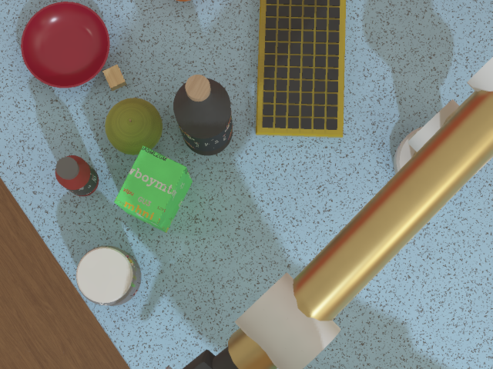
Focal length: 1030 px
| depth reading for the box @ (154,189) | 4.5 feet |
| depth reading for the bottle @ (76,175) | 4.6 feet |
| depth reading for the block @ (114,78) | 5.0 feet |
